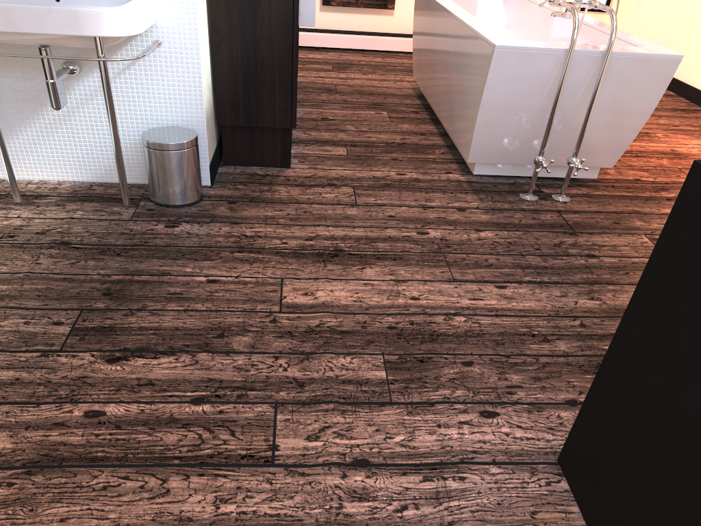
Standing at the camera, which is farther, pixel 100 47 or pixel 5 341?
pixel 100 47

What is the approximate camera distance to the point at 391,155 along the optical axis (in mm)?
3222

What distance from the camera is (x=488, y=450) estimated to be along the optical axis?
1.49 metres

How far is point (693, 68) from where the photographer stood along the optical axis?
4.70 metres

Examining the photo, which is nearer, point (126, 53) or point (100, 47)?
point (100, 47)

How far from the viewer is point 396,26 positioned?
563 cm

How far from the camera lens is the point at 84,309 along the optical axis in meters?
1.86

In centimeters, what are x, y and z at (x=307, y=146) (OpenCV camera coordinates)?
(-23, -76, 326)

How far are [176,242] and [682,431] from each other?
1.78 m

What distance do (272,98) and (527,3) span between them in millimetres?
2239

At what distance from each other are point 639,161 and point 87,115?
2844 mm

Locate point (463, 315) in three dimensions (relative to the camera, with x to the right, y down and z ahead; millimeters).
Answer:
(368, 91, 1970)

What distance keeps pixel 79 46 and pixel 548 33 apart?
8.98ft

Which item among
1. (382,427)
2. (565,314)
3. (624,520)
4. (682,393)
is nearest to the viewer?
(682,393)

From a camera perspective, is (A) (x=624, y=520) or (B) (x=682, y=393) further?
(A) (x=624, y=520)

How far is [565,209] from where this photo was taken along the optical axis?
2.75 meters

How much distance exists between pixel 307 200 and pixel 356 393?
1.24 metres

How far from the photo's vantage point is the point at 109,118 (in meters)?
2.20

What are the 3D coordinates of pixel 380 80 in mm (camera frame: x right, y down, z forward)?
(233, -1578, 4631)

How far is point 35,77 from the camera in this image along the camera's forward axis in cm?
240

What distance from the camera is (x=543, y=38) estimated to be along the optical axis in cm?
373

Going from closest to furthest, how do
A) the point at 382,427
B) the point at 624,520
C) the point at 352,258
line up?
the point at 624,520 < the point at 382,427 < the point at 352,258

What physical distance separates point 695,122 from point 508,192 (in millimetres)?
2175
